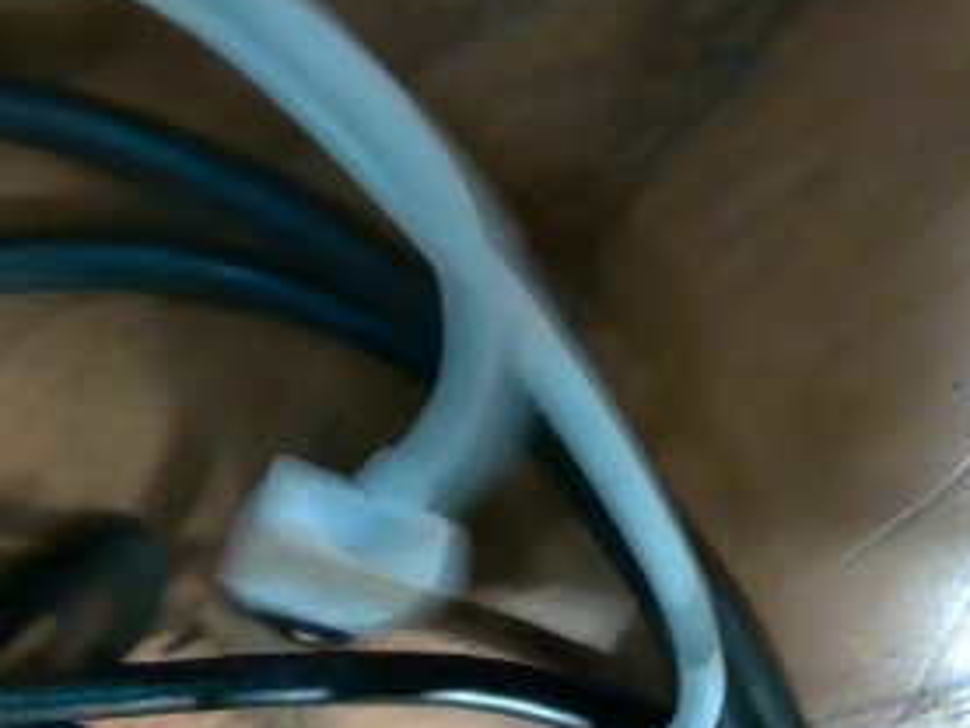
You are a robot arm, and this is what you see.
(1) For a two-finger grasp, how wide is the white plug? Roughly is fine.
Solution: The white plug: about 2 cm.
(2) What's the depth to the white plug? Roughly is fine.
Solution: Close to 9 cm.
